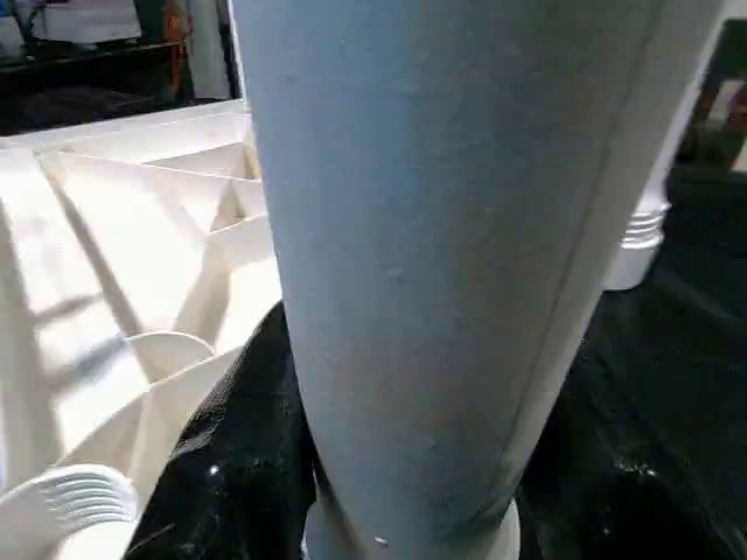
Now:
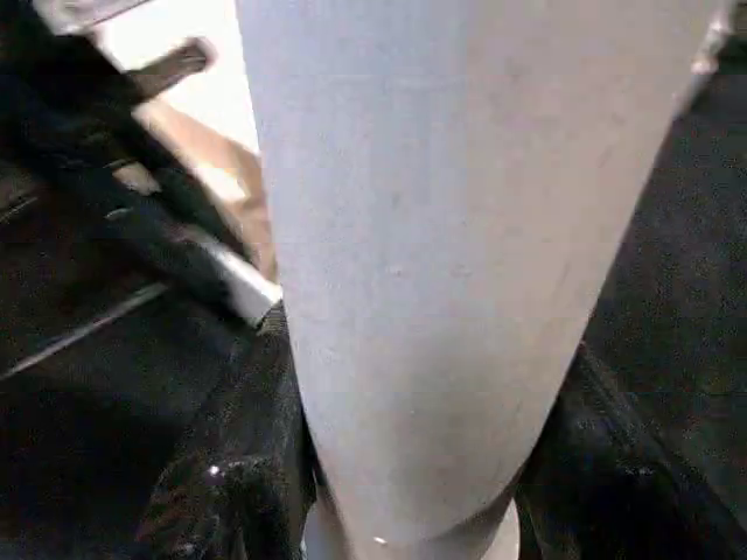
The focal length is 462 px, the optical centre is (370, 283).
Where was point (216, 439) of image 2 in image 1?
on the gripper
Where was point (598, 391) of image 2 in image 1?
on the gripper
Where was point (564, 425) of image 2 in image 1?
on the gripper
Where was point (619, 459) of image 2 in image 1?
on the gripper
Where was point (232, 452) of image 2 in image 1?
on the gripper
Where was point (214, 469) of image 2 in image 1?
on the gripper
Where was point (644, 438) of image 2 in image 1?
on the gripper
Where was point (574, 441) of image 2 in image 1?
on the gripper
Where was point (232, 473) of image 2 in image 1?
on the gripper
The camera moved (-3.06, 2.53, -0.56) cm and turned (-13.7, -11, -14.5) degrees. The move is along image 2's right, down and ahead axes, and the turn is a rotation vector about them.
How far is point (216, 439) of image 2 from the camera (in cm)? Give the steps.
Match in image 1: it moves with the camera, so can't triangulate
Depth ≈ 6.3 cm
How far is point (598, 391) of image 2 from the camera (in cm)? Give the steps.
Match in image 1: it moves with the camera, so can't triangulate
Depth ≈ 7.0 cm
